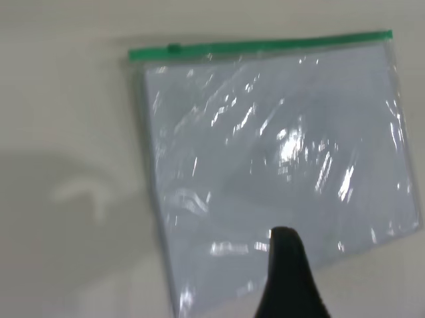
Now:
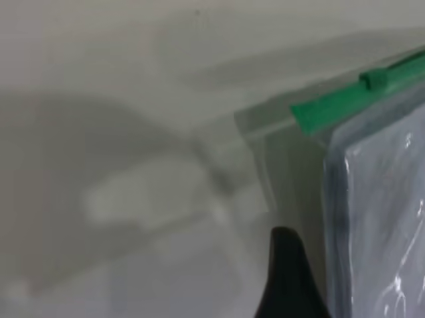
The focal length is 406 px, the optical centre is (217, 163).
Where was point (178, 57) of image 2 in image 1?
[98, 45]
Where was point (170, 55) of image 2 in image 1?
[94, 44]
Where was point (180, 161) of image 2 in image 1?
[93, 90]
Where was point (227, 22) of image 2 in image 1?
[125, 32]
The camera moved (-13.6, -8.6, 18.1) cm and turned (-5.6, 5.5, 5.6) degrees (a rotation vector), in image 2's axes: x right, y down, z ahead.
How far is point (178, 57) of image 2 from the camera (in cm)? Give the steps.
Same point in image 1: (98, 45)
Lens distortion: small
With the camera's turn undone = (98, 45) rotated by (5.6, -5.5, -5.6) degrees = (36, 11)
Disparity in x = 36 - 178 = -142 px
Pixels from centre = 36 - 217 = -181 px
Depth = (focal length * move right - pixels from centre * move ahead) / disparity = (406 * (-13.6) - (-181) * 18.1) / (-142) = (-5521.6 - (-3276.1)) / (-142) = -2245.5 / (-142) = 15.8 cm
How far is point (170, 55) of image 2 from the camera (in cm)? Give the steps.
Same point in image 1: (94, 44)
Lens distortion: small
With the camera's turn undone = (94, 44) rotated by (5.6, -5.5, -5.6) degrees = (31, 10)
Disparity in x = 31 - 170 = -139 px
Pixels from centre = 31 - 217 = -186 px
Depth = (focal length * move right - pixels from centre * move ahead) / disparity = (406 * (-13.6) - (-186) * 18.1) / (-139) = (-5521.6 - (-3366.6)) / (-139) = -2155 / (-139) = 15.5 cm
